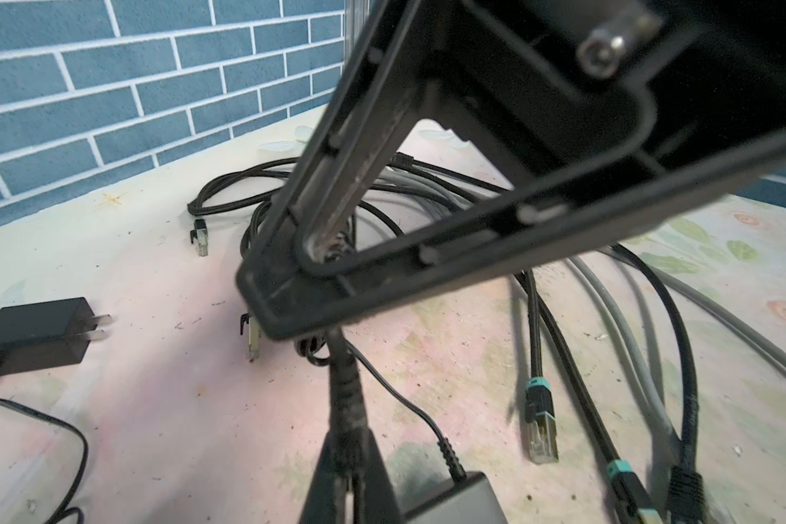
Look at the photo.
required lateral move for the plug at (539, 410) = right
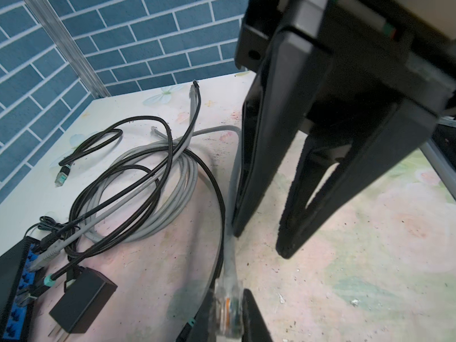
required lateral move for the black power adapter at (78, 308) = left
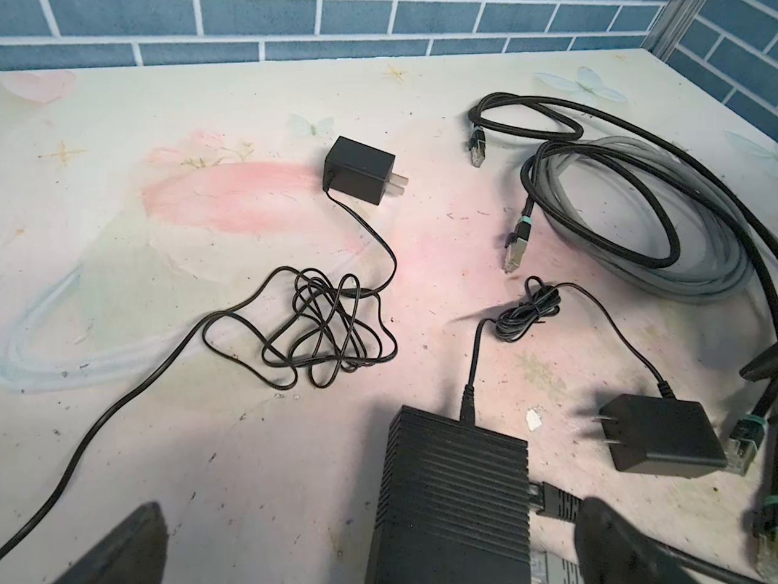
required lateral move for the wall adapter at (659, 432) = right
